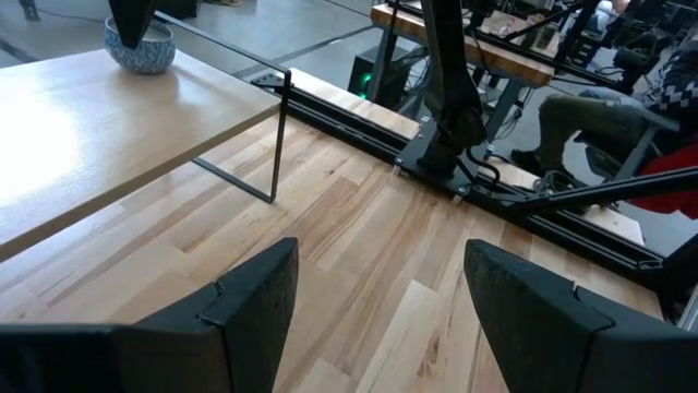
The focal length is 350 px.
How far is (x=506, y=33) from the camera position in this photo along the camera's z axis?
1479 mm

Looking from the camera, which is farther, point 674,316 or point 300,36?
point 300,36

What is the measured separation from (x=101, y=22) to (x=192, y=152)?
329.6 centimetres

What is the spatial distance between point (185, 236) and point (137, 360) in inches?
15.66

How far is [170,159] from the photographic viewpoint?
0.896 ft

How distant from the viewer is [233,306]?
0.215 ft

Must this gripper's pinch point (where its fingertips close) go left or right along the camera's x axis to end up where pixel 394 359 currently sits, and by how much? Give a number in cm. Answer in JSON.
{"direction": "right", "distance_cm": 3.2}

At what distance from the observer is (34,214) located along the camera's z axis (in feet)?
0.687

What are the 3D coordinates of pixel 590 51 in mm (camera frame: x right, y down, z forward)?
(1186, -730, 1731)

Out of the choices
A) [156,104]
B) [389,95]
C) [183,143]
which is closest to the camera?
[183,143]

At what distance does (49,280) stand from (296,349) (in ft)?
0.790

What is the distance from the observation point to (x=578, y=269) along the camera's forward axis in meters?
0.508

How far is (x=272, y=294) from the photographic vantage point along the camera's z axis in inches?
3.17

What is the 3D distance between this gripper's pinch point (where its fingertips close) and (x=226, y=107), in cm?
29.3

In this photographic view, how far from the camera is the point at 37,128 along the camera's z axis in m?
0.264

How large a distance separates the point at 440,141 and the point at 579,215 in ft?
0.960

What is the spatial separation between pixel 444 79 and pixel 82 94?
0.402m

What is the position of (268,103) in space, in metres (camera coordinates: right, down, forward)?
(-0.086, -0.101, 0.369)

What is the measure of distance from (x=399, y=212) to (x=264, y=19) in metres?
3.679

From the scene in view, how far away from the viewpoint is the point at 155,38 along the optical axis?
13.55 inches

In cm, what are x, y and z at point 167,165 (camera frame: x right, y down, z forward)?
(-14.3, -2.6, 27.4)

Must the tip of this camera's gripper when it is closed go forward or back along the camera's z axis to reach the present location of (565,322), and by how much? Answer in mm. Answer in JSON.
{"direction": "back", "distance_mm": 46}

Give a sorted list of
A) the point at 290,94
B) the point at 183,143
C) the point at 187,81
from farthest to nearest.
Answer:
the point at 290,94 → the point at 187,81 → the point at 183,143

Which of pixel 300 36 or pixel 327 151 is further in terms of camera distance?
pixel 300 36

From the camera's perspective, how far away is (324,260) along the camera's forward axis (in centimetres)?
42.0

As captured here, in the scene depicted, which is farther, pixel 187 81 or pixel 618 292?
pixel 618 292

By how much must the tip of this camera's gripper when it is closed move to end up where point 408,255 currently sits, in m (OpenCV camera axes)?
(0.063, 0.054, 0.345)
